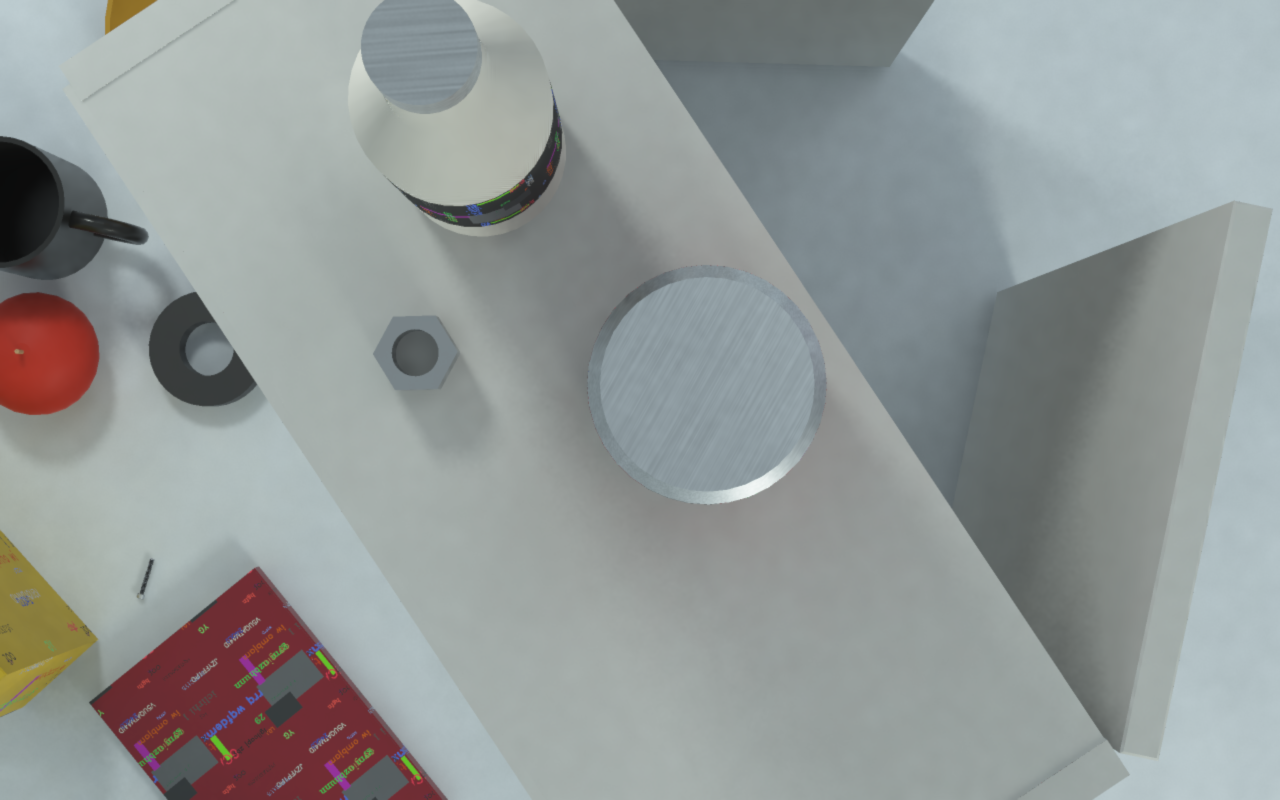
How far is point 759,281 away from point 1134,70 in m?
0.74

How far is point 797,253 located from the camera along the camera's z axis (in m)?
1.41

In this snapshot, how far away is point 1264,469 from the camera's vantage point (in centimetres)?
140.4

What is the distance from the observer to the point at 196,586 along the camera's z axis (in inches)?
55.29

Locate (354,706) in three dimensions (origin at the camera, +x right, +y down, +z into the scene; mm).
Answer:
(-167, 180, 1387)

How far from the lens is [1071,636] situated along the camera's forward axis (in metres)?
0.96

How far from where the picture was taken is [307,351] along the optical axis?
837 millimetres

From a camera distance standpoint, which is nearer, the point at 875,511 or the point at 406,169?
the point at 406,169

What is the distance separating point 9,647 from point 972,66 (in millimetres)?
644

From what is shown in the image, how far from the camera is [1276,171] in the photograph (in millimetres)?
1406

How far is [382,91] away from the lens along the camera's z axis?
23.88 inches

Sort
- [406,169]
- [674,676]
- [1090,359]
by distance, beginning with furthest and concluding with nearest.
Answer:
[1090,359] → [674,676] → [406,169]

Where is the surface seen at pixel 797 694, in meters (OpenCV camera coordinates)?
(0.056, 0.104, 0.835)

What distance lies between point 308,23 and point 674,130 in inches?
5.32

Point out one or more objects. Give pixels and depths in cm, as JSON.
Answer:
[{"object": "bottle", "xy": [458, 113], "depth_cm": 63.9}, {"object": "can", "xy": [706, 384], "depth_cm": 72.7}]

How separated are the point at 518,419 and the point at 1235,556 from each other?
2.286ft

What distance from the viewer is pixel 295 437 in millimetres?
837

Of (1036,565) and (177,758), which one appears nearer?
(1036,565)
